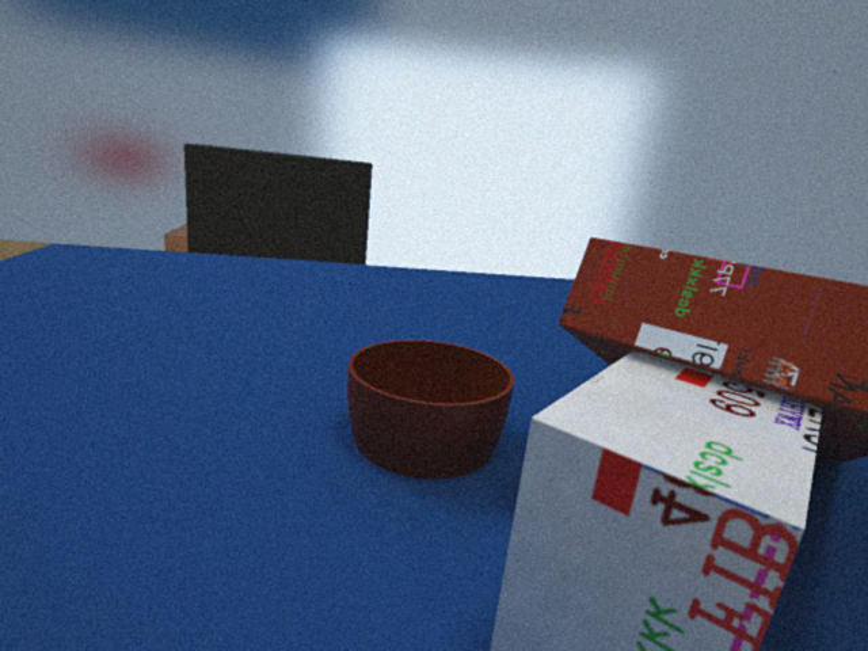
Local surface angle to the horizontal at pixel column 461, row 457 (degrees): 79°
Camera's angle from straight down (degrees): 73°
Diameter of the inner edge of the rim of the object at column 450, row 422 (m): 0.073 meters
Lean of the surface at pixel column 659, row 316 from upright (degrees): 25°
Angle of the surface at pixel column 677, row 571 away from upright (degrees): 0°
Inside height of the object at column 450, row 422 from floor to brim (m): 0.033 meters
